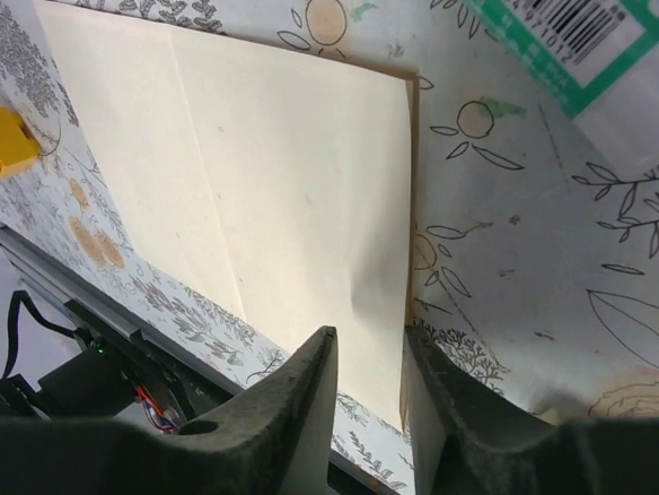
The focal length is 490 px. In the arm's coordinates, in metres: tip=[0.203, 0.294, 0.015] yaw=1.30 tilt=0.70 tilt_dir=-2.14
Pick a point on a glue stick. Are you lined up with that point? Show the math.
Glue stick: at (641, 76)
Spot straight below the gripper: (390, 318)
Gap right in the image ~ 0.053 m
Gap up in the image ~ 0.088 m
Image right, in the arm's axes = (cos(yaw), sin(yaw)) = (cos(1.30), sin(1.30)) = (0.267, 0.964)
Image up, in the arm's axes = (-sin(yaw), cos(yaw)) = (-0.964, 0.267)
Move = gap right * image right + gap up * image up = 0.053 * (0.267, 0.964) + 0.088 * (-0.964, 0.267) = (-0.071, 0.075) m
Target = tip + move = (0.203, 0.294) + (-0.071, 0.075) = (0.132, 0.369) m
Distance to move = sqrt((-0.071)**2 + 0.075**2) = 0.103 m
Lined up (within 0.02 m)? 0.103 >= 0.02, so no
